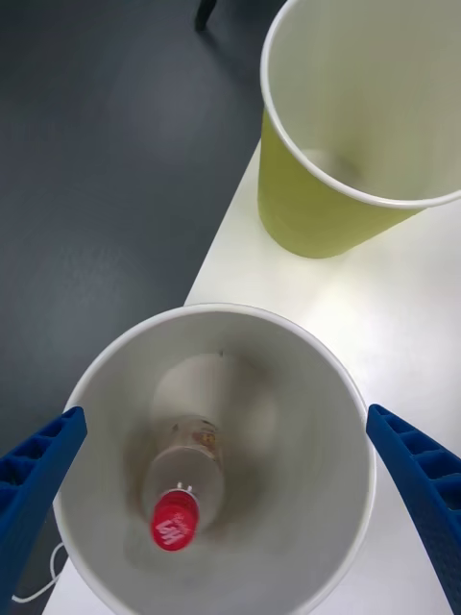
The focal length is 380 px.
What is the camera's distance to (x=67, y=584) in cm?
43.1

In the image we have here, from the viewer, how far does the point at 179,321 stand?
26.5cm

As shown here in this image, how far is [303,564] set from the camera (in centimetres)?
26.0

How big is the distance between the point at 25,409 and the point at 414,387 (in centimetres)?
54.1

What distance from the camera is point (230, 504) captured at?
0.387m

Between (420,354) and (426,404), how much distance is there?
0.210ft

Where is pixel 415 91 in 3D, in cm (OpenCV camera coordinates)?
(18.2, -21.3, 36.6)

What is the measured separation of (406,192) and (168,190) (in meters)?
0.333

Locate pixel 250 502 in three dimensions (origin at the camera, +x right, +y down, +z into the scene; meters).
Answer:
(0.022, 0.196, 0.383)

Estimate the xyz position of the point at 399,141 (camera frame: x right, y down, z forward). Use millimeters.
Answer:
(184, -182, 405)

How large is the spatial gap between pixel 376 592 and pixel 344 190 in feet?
1.526

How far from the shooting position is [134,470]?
1.163 feet

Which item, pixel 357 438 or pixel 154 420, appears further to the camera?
pixel 154 420

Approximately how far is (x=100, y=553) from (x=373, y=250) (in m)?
0.455

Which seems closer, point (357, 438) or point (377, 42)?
point (357, 438)

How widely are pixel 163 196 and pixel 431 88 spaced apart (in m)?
0.363

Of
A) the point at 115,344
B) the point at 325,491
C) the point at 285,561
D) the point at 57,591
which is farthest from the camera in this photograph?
the point at 57,591

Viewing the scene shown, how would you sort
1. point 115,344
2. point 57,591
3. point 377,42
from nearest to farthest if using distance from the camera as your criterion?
point 115,344 → point 377,42 → point 57,591

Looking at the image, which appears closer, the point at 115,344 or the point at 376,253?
the point at 115,344

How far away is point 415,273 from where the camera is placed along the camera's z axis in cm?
50.9

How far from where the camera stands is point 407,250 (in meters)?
0.514

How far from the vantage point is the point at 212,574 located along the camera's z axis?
0.279 meters

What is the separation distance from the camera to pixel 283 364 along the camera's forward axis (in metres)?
0.358
